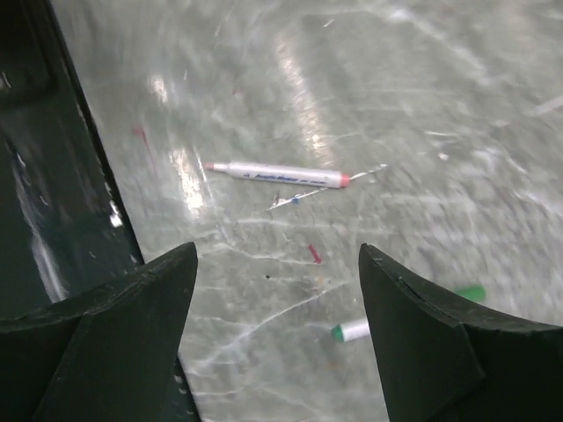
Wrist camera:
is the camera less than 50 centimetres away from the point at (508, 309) Yes.
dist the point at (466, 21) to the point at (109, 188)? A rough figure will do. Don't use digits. Thirty-two centimetres.
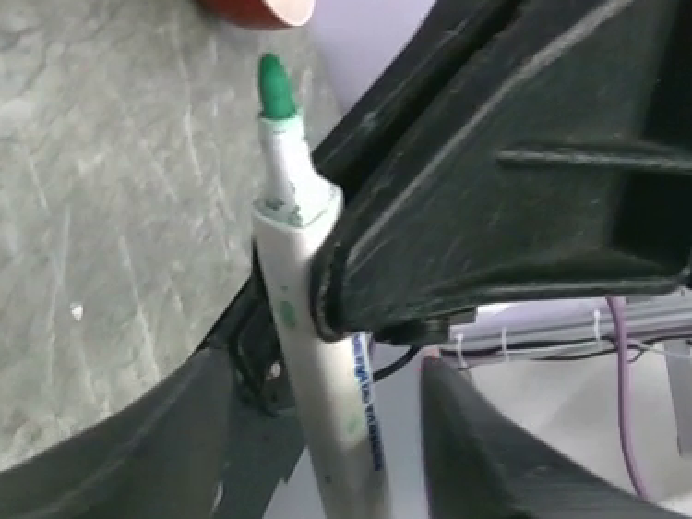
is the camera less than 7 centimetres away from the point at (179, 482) No.
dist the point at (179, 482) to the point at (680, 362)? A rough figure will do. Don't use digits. Eighty-two centimetres.
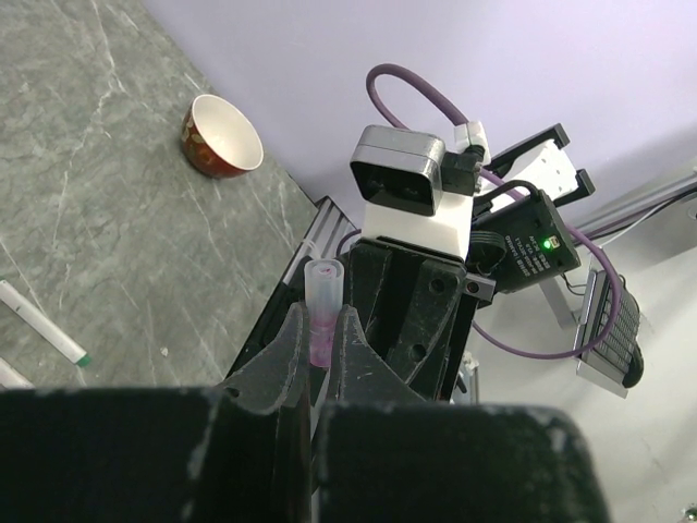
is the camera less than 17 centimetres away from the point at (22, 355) No.
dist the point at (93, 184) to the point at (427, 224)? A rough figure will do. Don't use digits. Thirty-nine centimetres.
